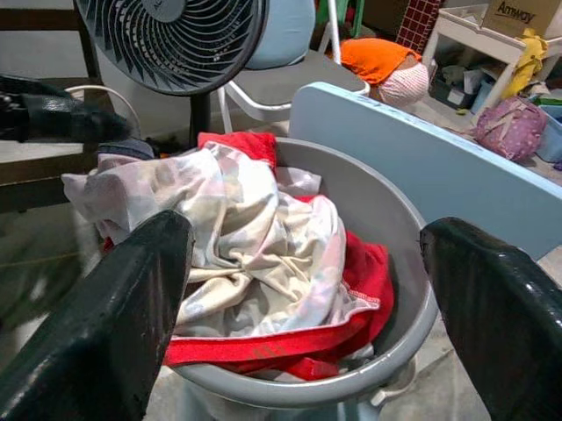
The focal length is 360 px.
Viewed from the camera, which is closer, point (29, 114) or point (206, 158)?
point (29, 114)

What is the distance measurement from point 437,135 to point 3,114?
41.2 cm

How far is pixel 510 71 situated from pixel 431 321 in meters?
1.483

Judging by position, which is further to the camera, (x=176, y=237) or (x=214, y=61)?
(x=214, y=61)

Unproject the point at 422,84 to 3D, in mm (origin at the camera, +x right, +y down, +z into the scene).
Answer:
(476, -413, 1188)

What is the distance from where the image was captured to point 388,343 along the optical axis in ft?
1.095

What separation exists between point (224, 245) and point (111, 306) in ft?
0.822

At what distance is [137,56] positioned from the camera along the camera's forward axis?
52.9 centimetres

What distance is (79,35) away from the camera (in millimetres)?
852

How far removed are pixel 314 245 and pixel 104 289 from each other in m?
0.285

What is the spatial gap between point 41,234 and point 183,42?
2.598 ft

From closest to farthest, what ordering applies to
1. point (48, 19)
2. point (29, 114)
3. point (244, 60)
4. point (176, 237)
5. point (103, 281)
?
point (103, 281), point (176, 237), point (29, 114), point (244, 60), point (48, 19)

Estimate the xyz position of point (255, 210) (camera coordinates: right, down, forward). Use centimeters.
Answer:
(-2.3, 0.3, 32.7)

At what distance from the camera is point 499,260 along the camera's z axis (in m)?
0.072

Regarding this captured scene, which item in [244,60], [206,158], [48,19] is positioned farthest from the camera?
[48,19]

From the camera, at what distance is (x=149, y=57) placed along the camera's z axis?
1.728 ft

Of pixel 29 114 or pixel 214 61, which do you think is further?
pixel 214 61

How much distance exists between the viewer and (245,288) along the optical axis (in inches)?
11.65

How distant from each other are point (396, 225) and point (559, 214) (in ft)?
0.540

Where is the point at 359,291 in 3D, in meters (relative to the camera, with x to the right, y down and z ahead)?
(0.076, 0.081, 0.343)

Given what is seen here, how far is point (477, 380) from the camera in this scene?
0.079 metres

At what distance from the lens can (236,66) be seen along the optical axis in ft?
1.631

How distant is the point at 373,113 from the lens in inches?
18.08
